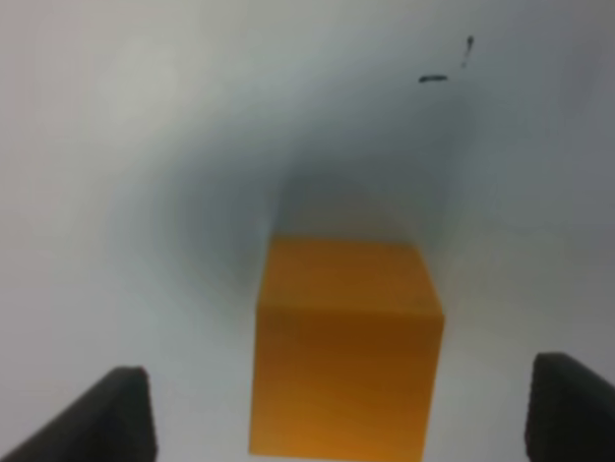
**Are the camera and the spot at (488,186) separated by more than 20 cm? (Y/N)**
N

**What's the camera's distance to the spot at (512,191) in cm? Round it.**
Roughly 16 cm from the viewpoint.

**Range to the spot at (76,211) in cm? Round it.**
The depth is 16 cm.

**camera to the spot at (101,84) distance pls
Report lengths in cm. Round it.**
Close to 15 cm.

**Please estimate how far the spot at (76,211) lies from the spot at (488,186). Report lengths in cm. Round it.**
roughly 11 cm

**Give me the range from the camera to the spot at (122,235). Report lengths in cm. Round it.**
It's roughly 16 cm from the lens.

